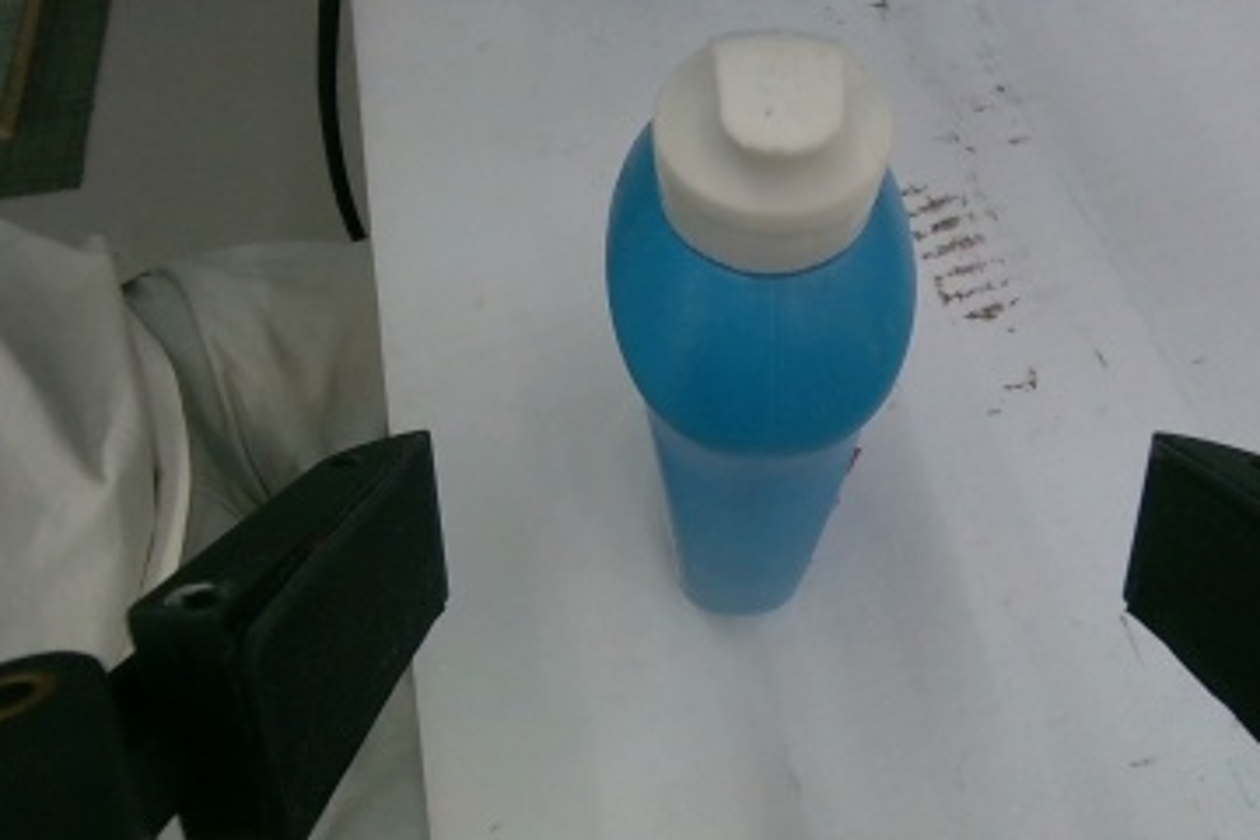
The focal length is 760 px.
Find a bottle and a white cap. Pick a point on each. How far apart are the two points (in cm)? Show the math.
Bottle: pixel (757, 236), depth ≈ 10.0 cm
White cap: pixel (771, 124), depth ≈ 8.9 cm
Gap in the image plane ≈ 1.1 cm
Depth gap = 10.0 - 8.9 = 1.1 cm
Straight-line distance = √(gap in the image plane² + depth gap²) = √(1.1² + 1.1²) = 1.6 cm
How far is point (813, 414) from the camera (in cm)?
11.7
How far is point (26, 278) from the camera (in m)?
0.392
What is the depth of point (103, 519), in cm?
34.1
